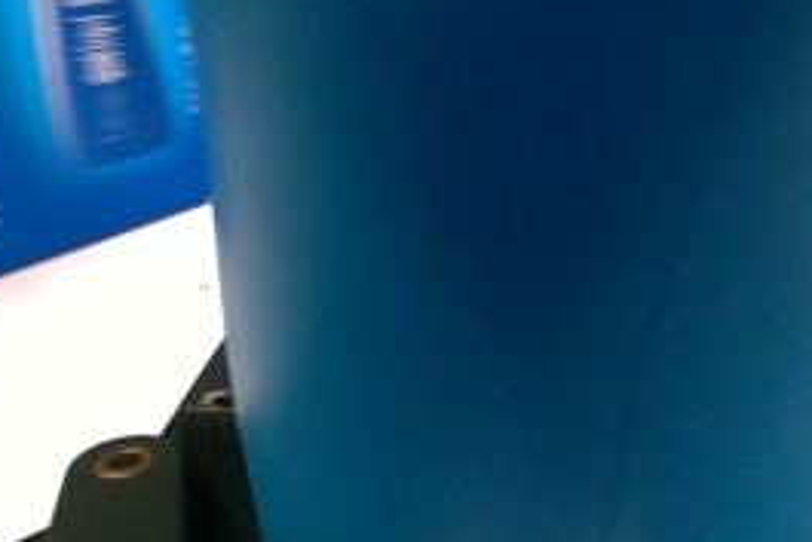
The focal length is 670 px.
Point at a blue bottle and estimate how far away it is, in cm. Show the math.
Position in the image: (108, 111)
Edges: (42, 58), (146, 33)
Size in the image = √((146 − 42)² + (58 − 33)²) = 107 px
True size ≈ 5.4 cm
Depth = focal length × true size ÷ size in the image = 670 × 5.4 ÷ 107 = 33.8 cm
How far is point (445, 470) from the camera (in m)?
0.05
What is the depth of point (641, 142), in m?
0.04
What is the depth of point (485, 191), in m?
0.04
